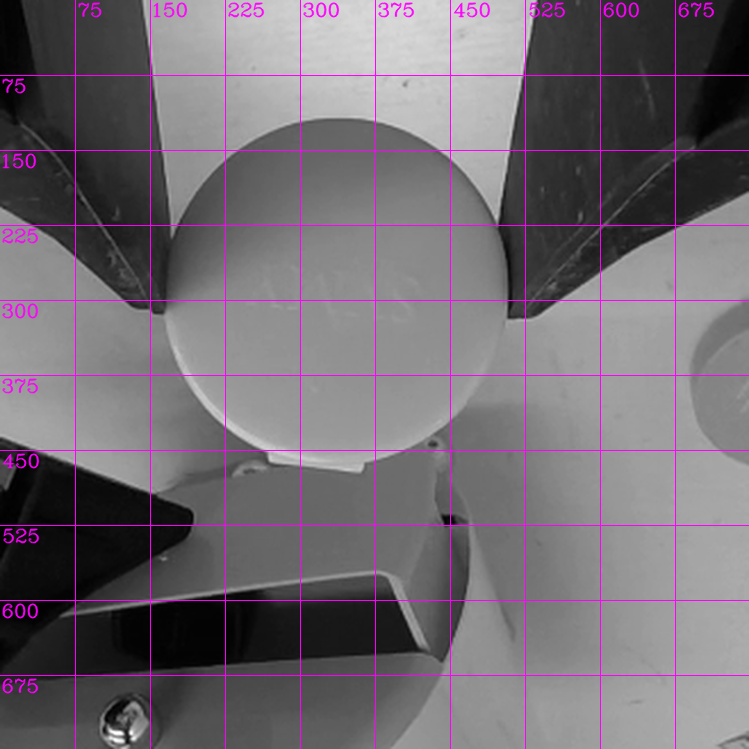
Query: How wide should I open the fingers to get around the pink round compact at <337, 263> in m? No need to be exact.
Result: Maybe 0.06 metres.
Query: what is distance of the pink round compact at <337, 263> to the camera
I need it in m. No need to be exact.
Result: Estimated at 0.14 metres.
